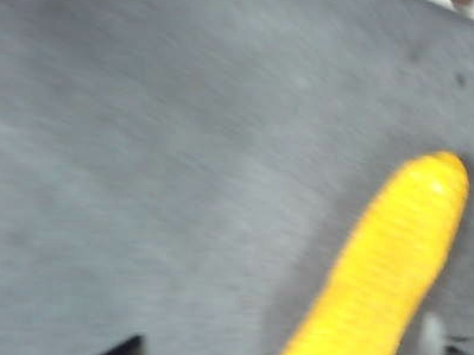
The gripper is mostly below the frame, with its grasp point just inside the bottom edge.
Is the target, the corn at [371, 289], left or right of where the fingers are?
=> I'm going with right.
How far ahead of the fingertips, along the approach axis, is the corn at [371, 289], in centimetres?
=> Close to 7 cm.
